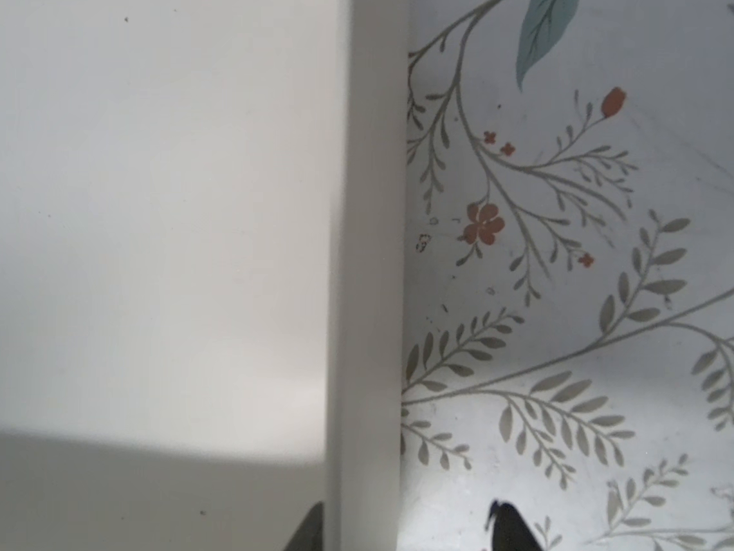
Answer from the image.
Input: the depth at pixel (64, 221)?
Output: About 16.5 centimetres
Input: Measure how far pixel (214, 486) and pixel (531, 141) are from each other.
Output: About 14.6 centimetres
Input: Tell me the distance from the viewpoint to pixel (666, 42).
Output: About 11.7 centimetres
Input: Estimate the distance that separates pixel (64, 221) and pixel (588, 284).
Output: About 17.6 centimetres
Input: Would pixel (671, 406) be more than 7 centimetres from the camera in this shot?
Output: Yes
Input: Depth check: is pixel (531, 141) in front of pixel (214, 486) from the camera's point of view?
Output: Yes
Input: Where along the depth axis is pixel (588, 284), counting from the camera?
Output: About 12.2 centimetres
